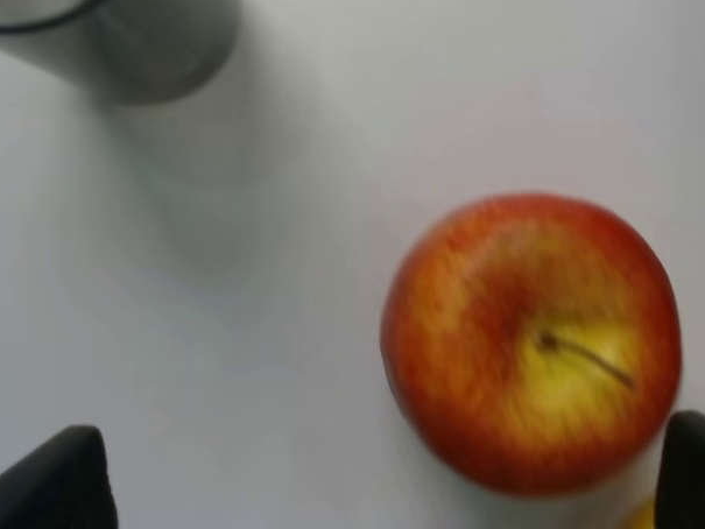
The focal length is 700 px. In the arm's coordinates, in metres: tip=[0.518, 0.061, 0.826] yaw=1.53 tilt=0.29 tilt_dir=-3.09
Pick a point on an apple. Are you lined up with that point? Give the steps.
Apple: at (531, 340)
Spot straight below the gripper: (393, 361)
Gap right in the image ≈ 0.034 m
Gap up in the image ≈ 0.004 m
Image right, in the arm's axes = (cos(yaw), sin(yaw)) = (cos(1.53), sin(1.53)) = (0.041, 0.999)
Image up, in the arm's axes = (-sin(yaw), cos(yaw)) = (-0.999, 0.041)
Move = gap right × image right + gap up × image up = 0.034 × (0.041, 0.999) + 0.004 × (-0.999, 0.041) = (-0.003, 0.034) m
Target = tip + move = (0.518, 0.061) + (-0.003, 0.034) = (0.515, 0.095) m
Distance to move = √((-0.003)² + 0.034²) = 0.034 m
Lined up (within 0.02 m)? 0.034 ≥ 0.02, so no
